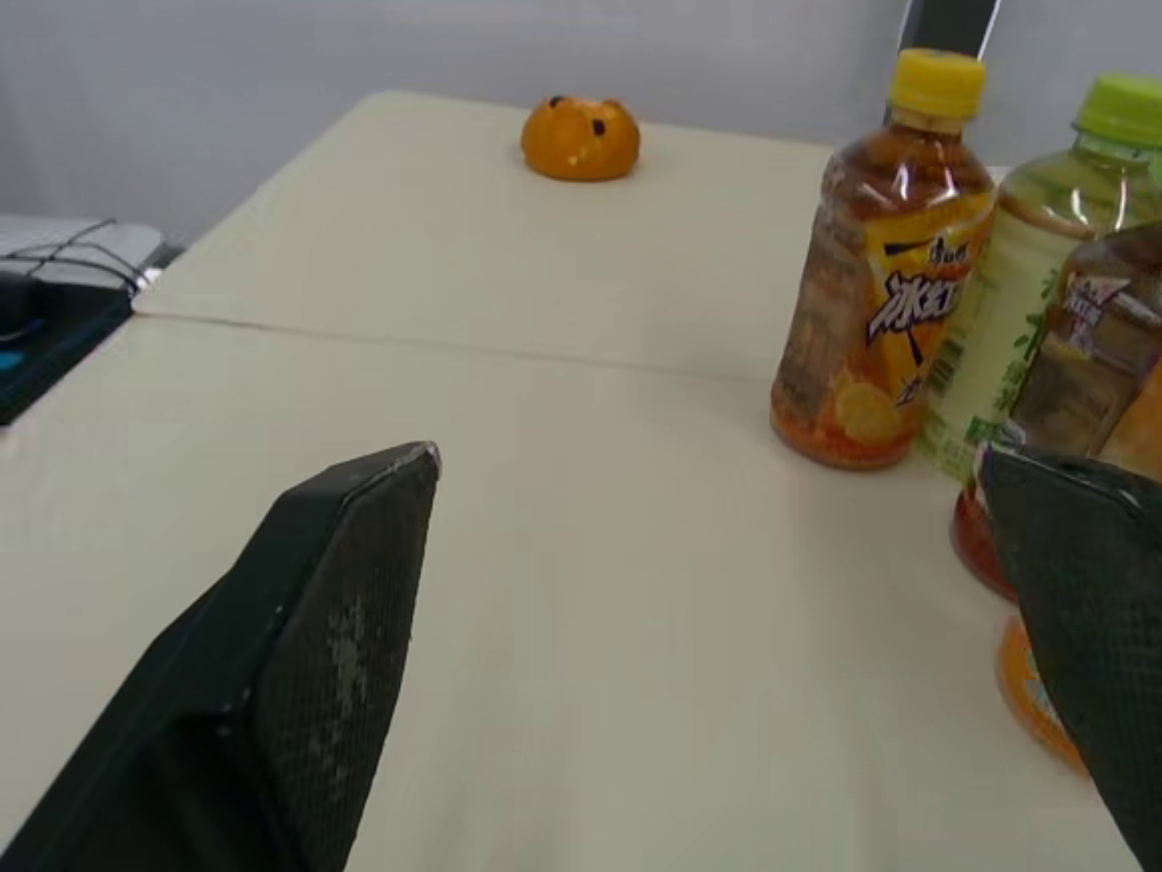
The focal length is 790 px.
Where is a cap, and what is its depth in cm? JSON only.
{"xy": [936, 81], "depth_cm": 26.5}
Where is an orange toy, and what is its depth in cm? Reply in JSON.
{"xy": [575, 139], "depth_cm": 59.6}
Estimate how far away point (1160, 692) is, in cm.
6.9
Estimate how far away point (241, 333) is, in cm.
37.9
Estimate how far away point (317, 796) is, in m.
0.065
